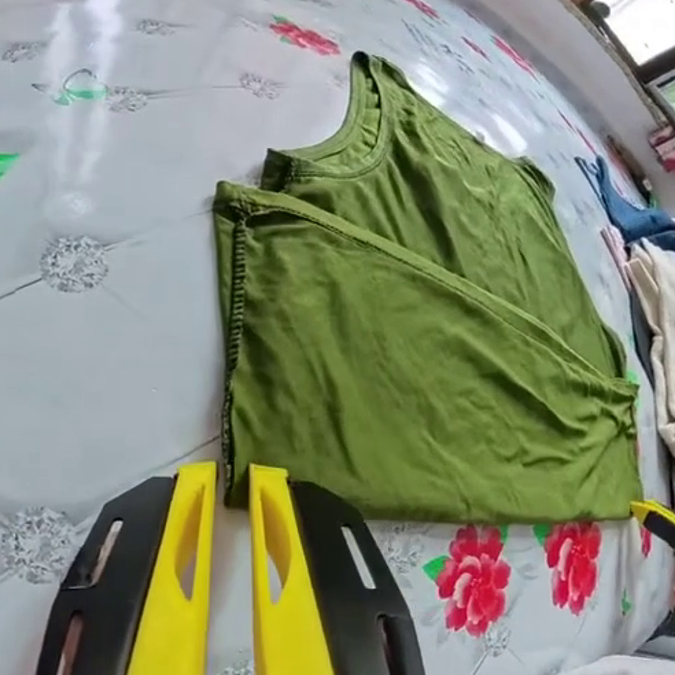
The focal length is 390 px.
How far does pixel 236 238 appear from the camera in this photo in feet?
0.702

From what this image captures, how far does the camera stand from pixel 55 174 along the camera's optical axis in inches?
7.04

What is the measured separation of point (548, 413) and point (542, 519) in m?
0.091

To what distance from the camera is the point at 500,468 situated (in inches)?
10.43

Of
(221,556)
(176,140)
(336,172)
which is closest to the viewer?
(221,556)

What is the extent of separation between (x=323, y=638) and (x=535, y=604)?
11.66 inches

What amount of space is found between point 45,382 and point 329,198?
0.681 feet

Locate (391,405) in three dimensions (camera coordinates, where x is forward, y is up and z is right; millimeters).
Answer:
(228, -38, 32)

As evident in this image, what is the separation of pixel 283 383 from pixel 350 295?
75 millimetres

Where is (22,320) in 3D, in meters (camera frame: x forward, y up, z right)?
(0.142, 0.019, -0.140)

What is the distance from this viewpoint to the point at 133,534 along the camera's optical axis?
74mm

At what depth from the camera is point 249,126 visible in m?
0.269

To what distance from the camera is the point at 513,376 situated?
0.302 m

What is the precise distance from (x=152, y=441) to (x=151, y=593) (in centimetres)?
10.4

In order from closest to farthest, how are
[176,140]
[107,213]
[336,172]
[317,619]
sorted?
[317,619] < [107,213] < [176,140] < [336,172]

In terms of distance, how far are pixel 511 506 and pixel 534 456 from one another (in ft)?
0.190

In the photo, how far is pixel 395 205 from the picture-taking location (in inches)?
12.24

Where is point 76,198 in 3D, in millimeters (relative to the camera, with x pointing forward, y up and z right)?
(180, 87, -133)

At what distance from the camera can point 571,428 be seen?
1.108ft

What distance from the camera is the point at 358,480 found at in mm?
195

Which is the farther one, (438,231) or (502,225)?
(502,225)

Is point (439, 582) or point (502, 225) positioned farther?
point (502, 225)
